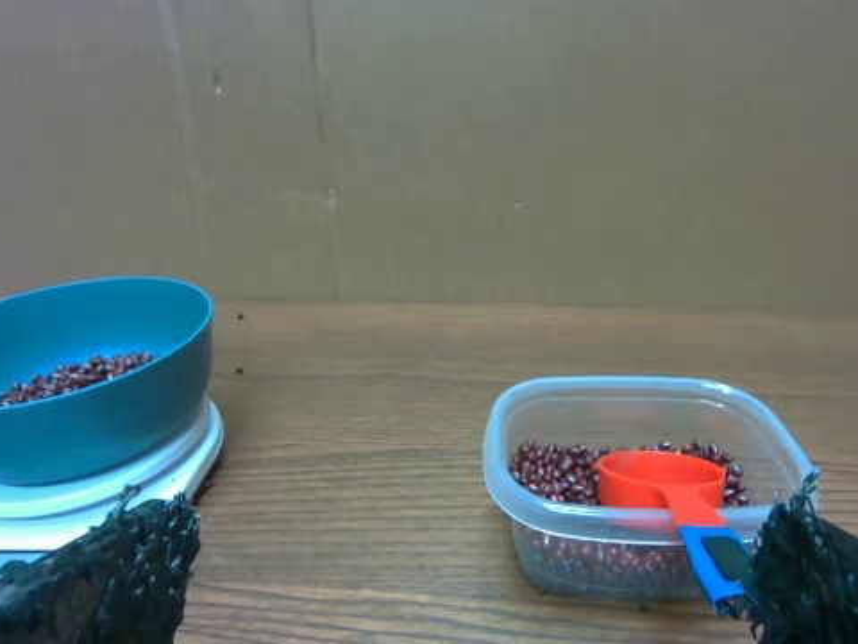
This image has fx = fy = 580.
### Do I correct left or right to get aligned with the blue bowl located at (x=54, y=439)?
Left, no doubt.

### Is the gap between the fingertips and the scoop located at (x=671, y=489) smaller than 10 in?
Yes

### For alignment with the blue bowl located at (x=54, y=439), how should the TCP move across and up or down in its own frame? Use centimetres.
Shift 21.6 cm left and 10.4 cm down.

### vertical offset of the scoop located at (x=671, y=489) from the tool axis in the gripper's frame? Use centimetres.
It's 11.2 cm down in the gripper's frame.

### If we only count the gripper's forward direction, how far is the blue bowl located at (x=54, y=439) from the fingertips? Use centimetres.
Close to 16.4 cm.

